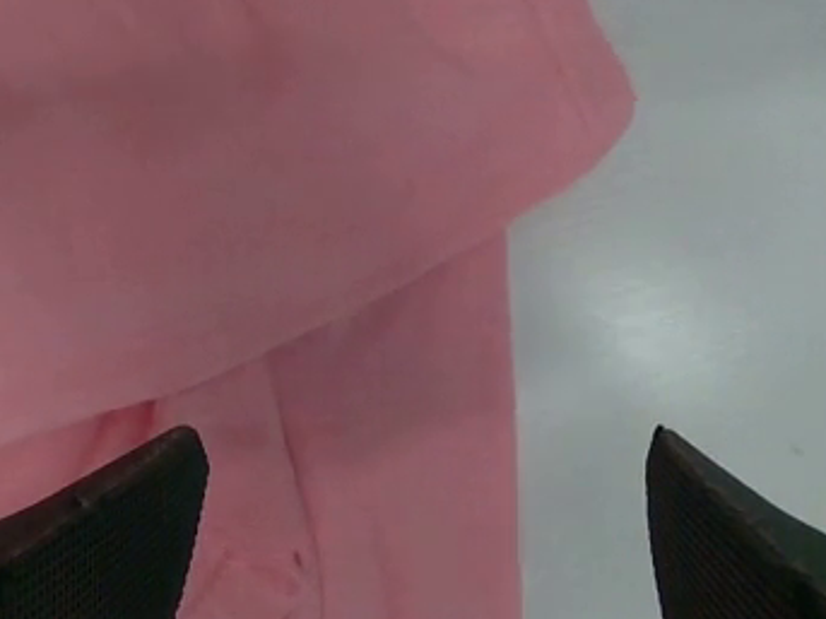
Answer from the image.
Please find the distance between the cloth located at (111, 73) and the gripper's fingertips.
135 millimeters.
